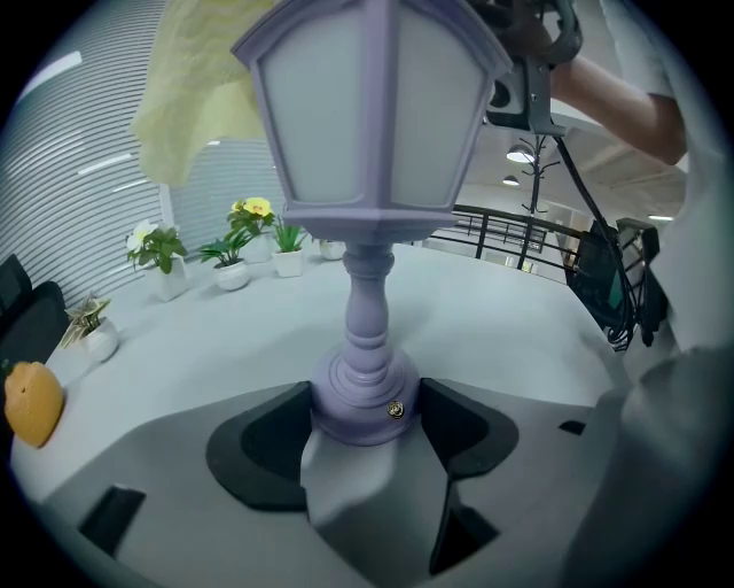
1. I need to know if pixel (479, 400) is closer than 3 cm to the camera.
no
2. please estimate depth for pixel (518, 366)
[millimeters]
about 121 mm
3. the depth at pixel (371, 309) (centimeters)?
about 7.9 cm
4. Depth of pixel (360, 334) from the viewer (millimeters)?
about 83 mm
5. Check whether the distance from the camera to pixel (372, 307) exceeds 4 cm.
yes
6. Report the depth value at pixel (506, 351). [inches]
about 5.5 in
